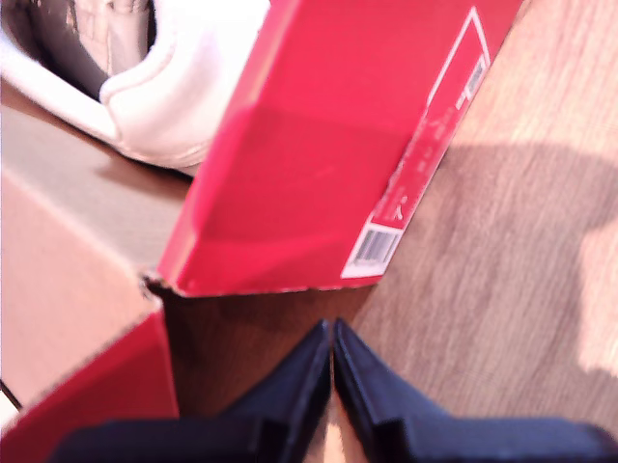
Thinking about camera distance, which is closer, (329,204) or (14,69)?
(329,204)

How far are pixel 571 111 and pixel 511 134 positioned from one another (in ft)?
0.064

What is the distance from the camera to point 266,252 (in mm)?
93

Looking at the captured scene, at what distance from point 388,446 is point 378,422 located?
12 millimetres

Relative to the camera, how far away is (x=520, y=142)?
155mm

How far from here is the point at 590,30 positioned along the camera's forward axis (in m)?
0.147

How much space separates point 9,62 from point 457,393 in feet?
0.622

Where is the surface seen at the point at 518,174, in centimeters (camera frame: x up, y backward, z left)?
(2.4, -15.5, -7.0)

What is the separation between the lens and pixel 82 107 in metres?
0.131

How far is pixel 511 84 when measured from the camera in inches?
6.19

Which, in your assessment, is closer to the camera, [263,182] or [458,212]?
[263,182]

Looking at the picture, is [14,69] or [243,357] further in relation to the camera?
[243,357]

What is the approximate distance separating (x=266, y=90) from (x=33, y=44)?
0.497 ft

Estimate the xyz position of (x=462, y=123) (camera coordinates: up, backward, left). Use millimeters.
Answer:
(44, -163, -53)

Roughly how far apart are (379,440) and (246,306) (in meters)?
0.145

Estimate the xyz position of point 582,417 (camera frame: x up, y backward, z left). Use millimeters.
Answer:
(-57, -142, -85)

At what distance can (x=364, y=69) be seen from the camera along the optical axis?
0.088 meters

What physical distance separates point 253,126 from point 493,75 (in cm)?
12.0

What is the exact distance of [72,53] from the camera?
16.7 centimetres

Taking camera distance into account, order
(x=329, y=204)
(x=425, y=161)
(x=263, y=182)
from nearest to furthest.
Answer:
(x=263, y=182) → (x=329, y=204) → (x=425, y=161)

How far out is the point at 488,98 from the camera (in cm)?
16.0

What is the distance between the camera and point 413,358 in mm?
169

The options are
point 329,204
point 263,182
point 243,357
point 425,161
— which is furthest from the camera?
point 243,357
